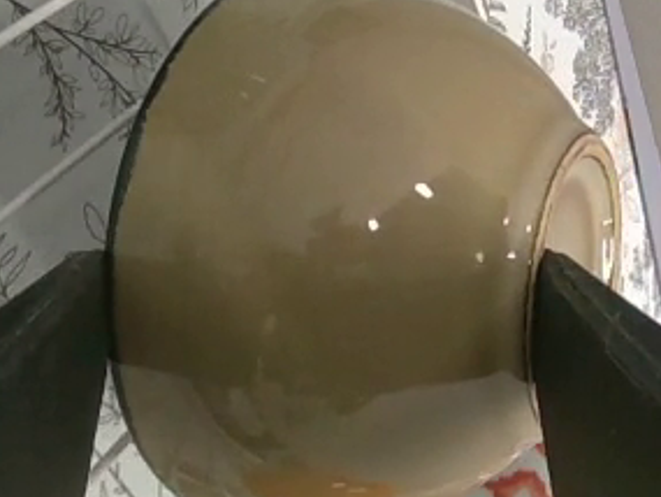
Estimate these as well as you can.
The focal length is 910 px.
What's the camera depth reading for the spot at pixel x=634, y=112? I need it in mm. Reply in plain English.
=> I'd say 455 mm.
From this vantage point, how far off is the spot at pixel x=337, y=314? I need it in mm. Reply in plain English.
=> The depth is 136 mm.
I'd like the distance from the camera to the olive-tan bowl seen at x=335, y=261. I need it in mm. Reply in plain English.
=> Roughly 135 mm.
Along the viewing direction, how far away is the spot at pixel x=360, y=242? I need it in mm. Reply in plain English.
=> Around 135 mm.
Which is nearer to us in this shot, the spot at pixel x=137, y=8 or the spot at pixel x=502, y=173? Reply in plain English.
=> The spot at pixel x=502, y=173, I think.
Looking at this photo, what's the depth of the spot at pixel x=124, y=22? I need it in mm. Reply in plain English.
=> Approximately 223 mm.
